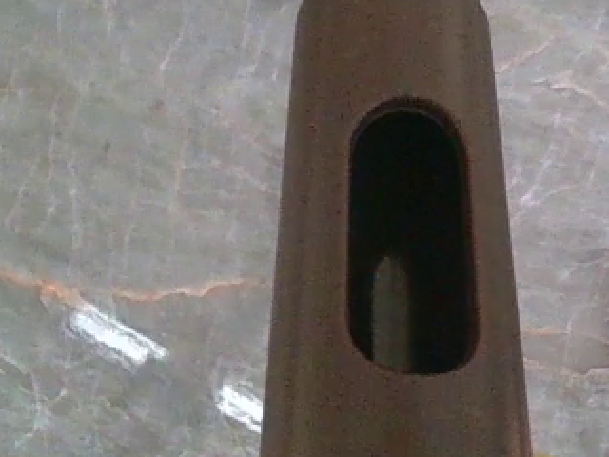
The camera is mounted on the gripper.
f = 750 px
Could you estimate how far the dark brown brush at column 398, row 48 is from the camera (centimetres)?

approx. 7.5 centimetres

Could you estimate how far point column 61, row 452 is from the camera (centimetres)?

approx. 30.1 centimetres

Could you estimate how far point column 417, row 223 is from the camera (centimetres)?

approx. 7.3 centimetres

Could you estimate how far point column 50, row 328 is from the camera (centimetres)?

approx. 29.2 centimetres

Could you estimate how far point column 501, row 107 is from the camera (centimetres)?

approx. 26.9 centimetres

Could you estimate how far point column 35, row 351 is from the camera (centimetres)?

approx. 29.4 centimetres

